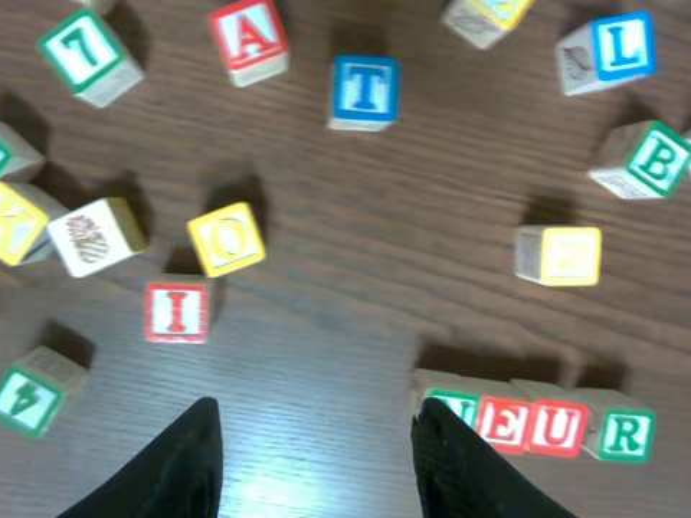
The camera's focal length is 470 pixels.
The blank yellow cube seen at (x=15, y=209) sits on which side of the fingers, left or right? Looks like left.
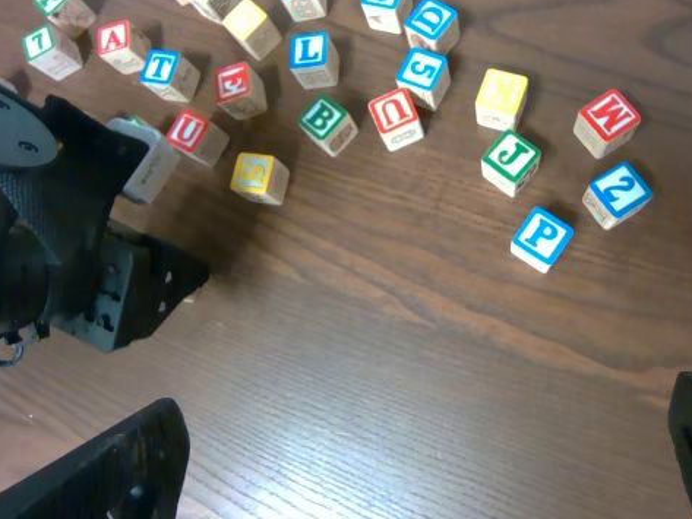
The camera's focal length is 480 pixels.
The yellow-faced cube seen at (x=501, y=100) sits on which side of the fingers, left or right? Looks like right.
